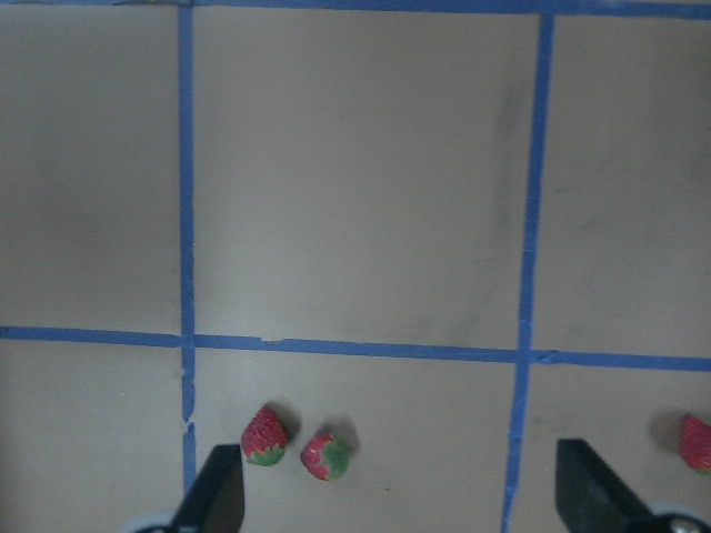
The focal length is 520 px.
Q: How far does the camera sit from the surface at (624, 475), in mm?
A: about 383 millimeters
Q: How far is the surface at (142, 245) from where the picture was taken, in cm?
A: about 37.0 centimeters
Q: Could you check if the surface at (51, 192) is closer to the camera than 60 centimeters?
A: yes
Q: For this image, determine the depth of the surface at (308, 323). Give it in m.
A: about 0.374 meters
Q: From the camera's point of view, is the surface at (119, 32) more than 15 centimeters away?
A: yes
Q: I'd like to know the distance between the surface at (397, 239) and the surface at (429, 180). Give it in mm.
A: about 46 millimeters
